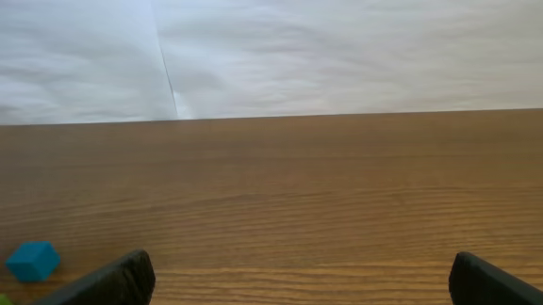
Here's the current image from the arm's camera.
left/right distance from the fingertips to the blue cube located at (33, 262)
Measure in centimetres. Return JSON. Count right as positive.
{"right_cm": -26.3}
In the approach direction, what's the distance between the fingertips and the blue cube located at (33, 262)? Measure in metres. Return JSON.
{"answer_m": 0.143}
